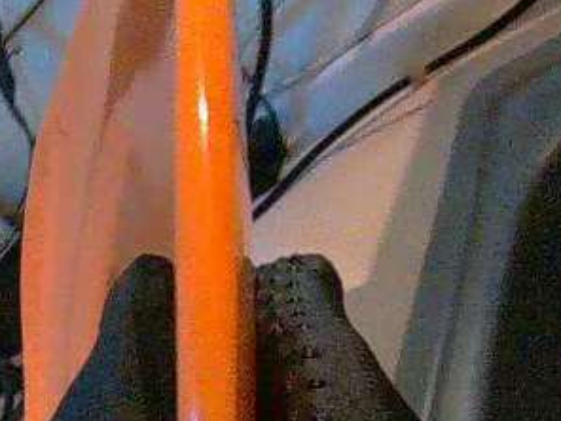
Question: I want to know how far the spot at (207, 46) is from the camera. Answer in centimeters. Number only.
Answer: 7.5

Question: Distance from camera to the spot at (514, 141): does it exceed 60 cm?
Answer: No

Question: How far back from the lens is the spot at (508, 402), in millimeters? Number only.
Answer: 269

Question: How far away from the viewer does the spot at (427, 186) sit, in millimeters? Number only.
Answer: 392

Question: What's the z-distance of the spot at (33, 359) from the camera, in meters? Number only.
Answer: 0.235

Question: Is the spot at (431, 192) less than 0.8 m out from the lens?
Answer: Yes

